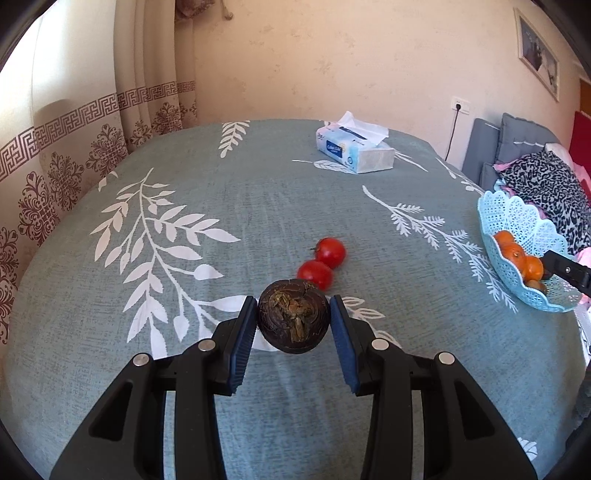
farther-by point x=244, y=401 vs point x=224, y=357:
45 millimeters.
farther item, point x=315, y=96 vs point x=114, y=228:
Point x=315, y=96.
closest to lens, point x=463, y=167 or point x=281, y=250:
Point x=281, y=250.
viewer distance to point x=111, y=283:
172 millimeters.
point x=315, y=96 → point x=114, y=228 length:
1057 millimeters.
